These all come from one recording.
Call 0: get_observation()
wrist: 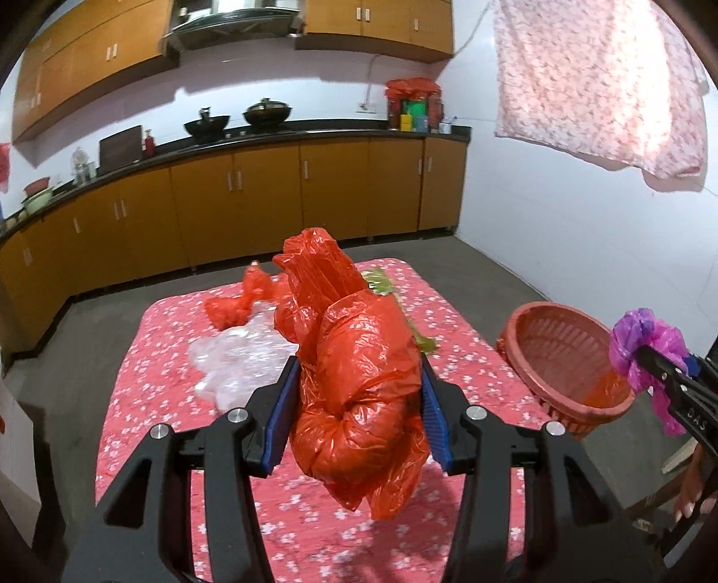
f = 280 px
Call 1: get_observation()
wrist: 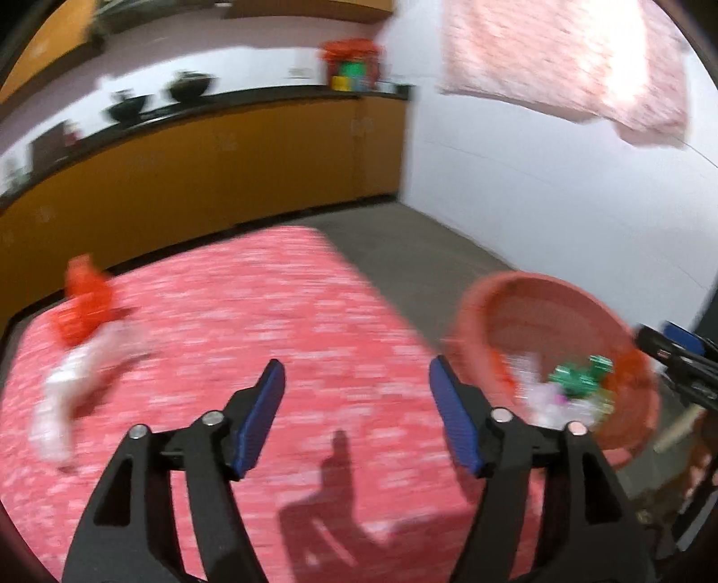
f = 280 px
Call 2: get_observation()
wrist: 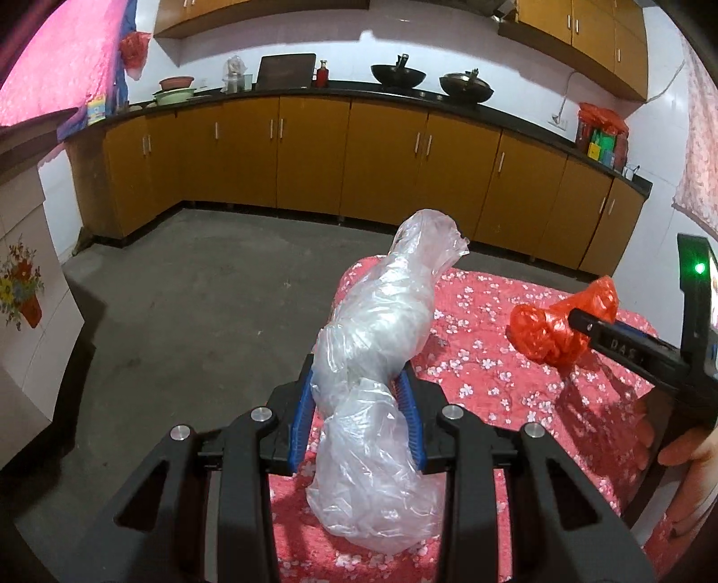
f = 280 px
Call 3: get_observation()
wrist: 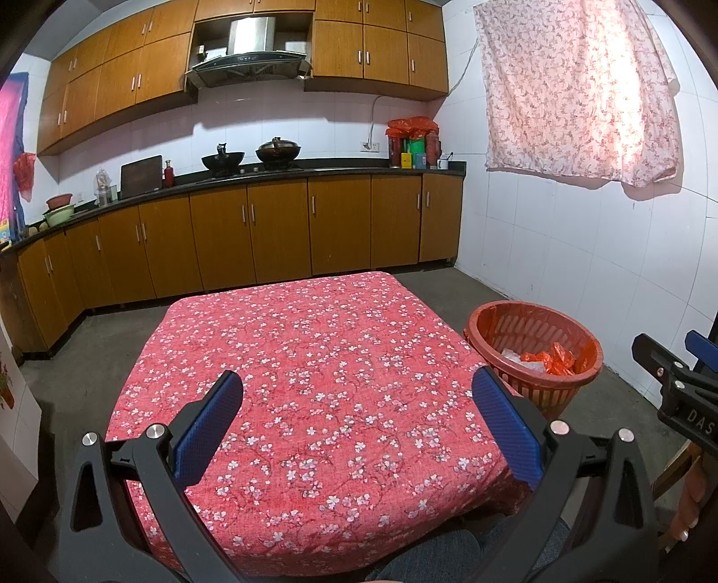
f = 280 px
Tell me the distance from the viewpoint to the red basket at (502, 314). approx. 0.55 metres
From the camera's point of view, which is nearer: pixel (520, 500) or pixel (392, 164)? pixel (520, 500)
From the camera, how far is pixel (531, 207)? approx. 1.33 metres
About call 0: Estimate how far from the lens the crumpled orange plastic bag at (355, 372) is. approx. 0.09 metres
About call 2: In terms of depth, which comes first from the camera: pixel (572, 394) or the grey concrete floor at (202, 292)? pixel (572, 394)
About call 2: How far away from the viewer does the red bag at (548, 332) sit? approx. 0.21 metres
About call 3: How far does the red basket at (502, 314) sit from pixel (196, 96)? approx. 2.42 metres
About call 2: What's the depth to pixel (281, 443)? approx. 0.07 metres
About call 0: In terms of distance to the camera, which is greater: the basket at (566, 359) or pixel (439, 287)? pixel (439, 287)
